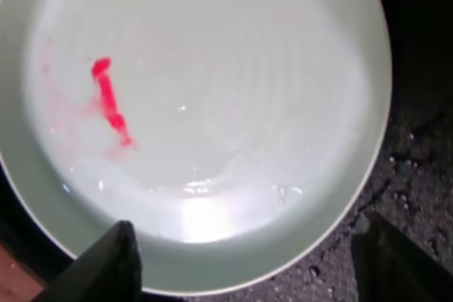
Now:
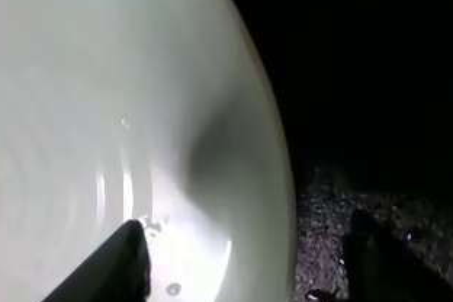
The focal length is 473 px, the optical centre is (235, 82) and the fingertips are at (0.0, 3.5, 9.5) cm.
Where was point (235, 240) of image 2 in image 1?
[353, 114]
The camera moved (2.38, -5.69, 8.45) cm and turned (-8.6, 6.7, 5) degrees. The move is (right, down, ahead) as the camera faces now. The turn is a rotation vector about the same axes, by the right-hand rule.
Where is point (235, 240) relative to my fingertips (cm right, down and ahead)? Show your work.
Match in image 1: (353, 114)
Lens distortion: small
With the camera's turn undone = (353, 114) rotated by (8.6, -6.7, -5) degrees = (295, 35)
Disparity in y = 35 − 240 = -205 px
Pixels from centre = 35 − 82 = -47 px
Depth = (focal length × move down − pixels from centre × move ahead) ÷ disparity = (473 × (-5.69) − (-47) × 8.45) ÷ (-205) = (-2691.37 − (-397.15)) ÷ (-205) = -2294.22 ÷ (-205) = 11.2 cm
Right of the camera = (x − centre x) × depth ÷ focal length = (235 − 235) × 11.2 ÷ 473 = 0.0 cm
Down from the camera = (y − centre y) × depth ÷ focal length = (240 − 82) × 11.2 ÷ 473 = 3.7 cm
Offset = (right, down, depth) − fingertips = (0.0, 3.7, 11.2) − (0.0, 3.5, 9.5) = (0.0, 0.2, 1.7) cm
Is that point where the fingertips would close? maybe
